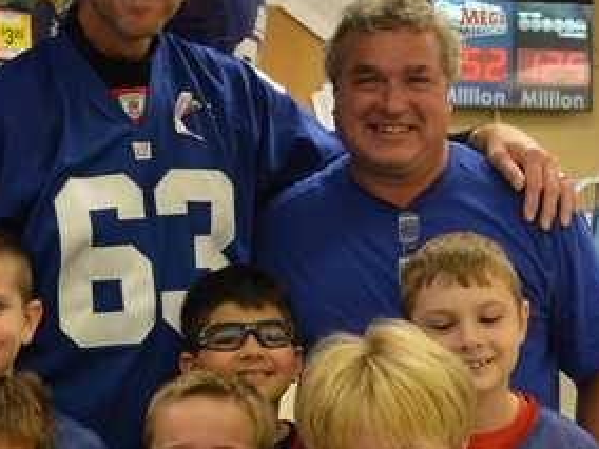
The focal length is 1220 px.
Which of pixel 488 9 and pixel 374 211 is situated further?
pixel 488 9

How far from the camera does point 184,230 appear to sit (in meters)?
1.82

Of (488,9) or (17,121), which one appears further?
(488,9)

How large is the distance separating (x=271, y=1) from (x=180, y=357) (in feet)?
13.7

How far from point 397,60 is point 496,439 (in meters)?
0.58

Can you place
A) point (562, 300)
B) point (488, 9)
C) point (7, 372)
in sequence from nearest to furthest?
point (7, 372), point (562, 300), point (488, 9)

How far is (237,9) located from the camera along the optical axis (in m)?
2.90

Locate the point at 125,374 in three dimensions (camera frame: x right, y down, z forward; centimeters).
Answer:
(-25, 22, 176)

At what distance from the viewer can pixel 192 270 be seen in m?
1.81

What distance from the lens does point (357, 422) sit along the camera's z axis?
1348 mm

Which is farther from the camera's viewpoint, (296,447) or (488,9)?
(488,9)

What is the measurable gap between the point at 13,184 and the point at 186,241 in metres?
0.27

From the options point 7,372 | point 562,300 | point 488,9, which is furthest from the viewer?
point 488,9

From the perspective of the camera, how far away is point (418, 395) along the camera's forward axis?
1353mm

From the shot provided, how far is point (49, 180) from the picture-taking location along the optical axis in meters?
1.78

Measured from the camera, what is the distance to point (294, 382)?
1.75 m

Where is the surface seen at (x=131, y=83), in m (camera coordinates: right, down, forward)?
(-0.26, -0.21, 1.86)

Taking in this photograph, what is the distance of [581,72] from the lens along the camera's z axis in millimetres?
6118

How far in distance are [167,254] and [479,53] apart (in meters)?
4.38

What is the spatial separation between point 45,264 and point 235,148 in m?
0.36

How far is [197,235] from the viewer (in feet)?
6.00

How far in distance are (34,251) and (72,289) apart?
8 centimetres

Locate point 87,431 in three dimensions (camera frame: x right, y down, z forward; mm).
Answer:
(-295, 287, 1661)
